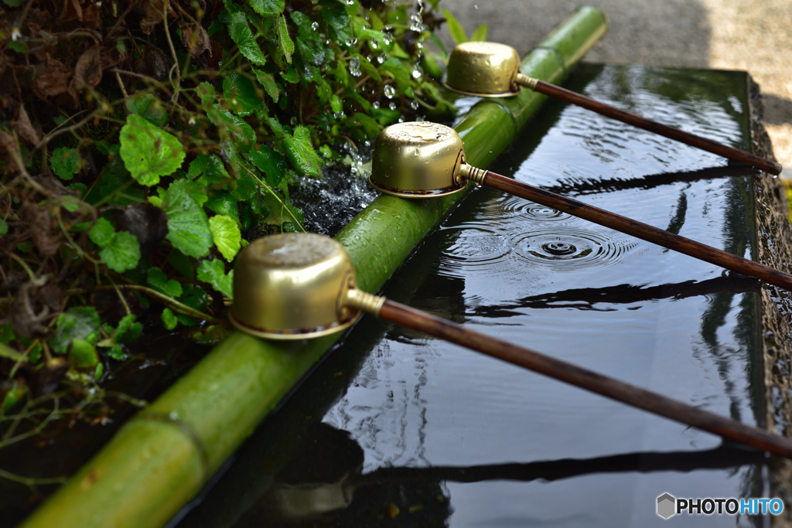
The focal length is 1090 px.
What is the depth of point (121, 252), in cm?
82.6
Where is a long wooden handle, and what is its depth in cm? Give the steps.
Pixel: (651, 126)
Edge pixels: (518, 78), (780, 171)
Apparent size = sqrt((780 - 518)^2 + (171 - 78)^2) = 278 px
Real size ≈ 30.3 cm
Distance = focal length * real size / apparent size = 1090 * 30.3 / 278 = 118.8 cm
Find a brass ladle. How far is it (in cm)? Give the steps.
Pixel: (507, 83)
Edge pixels: (448, 59), (781, 168)
Apparent size = sqrt((781 - 448)^2 + (168 - 59)^2) = 350 px
Real size ≈ 40.0 cm
Distance = focal length * real size / apparent size = 1090 * 40.0 / 350 = 124.6 cm
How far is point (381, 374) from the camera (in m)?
0.86
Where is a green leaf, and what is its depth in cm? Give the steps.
Pixel: (186, 221)
Edge pixels: (172, 183), (199, 256)
Apparent size = sqrt((199 - 172)^2 + (256 - 183)^2) = 78 px
Real size ≈ 6.1 cm
Distance = focal length * real size / apparent size = 1090 * 6.1 / 78 = 85.2 cm
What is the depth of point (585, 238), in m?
1.03
